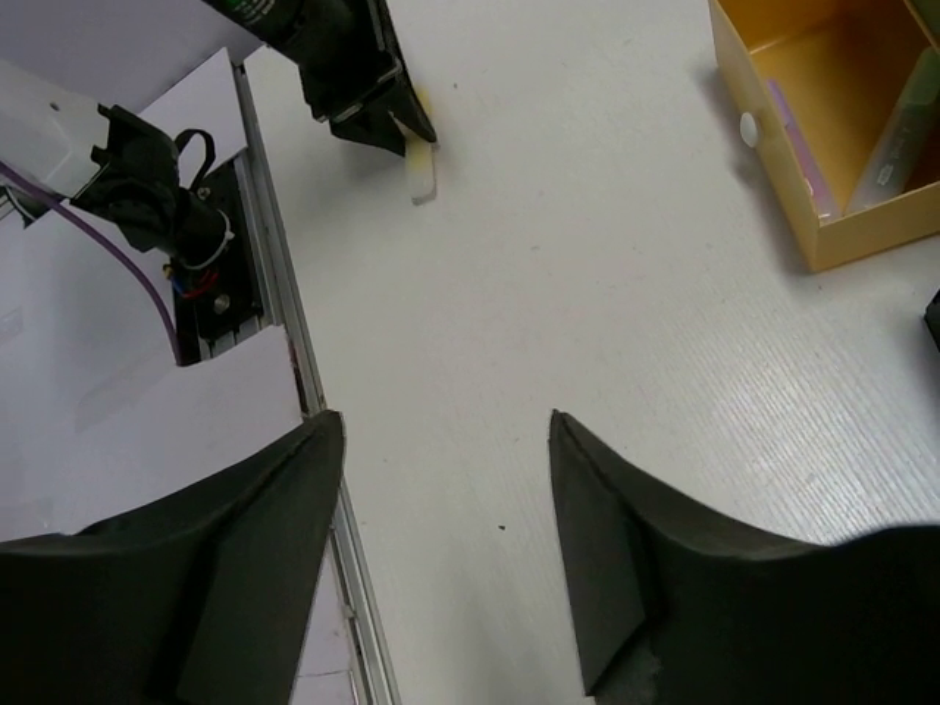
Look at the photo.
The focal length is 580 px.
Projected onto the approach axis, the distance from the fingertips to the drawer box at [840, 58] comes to 32cm.
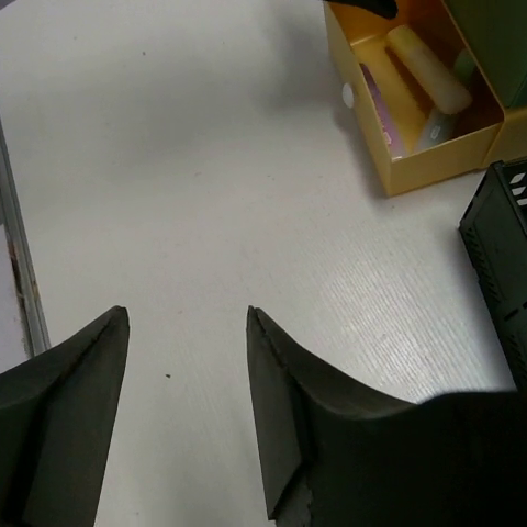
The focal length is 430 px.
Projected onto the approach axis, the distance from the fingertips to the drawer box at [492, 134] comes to 19cm.
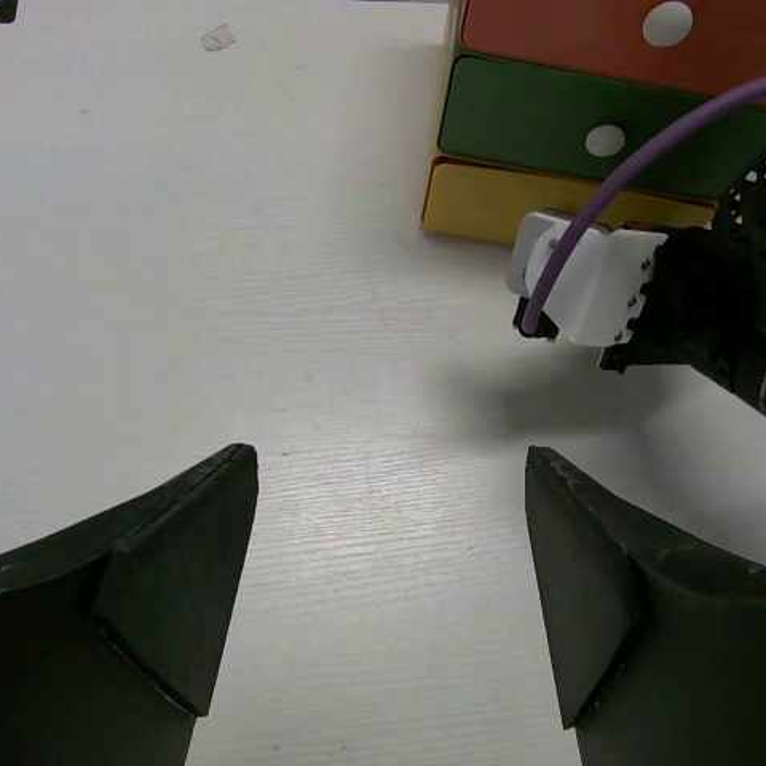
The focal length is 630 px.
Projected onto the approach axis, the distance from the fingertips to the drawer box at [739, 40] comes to 23cm.
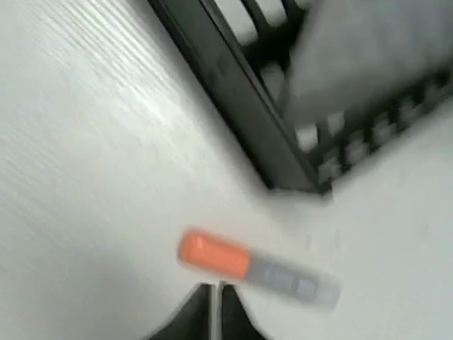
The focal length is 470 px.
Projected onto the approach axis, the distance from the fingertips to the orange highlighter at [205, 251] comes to 11cm.
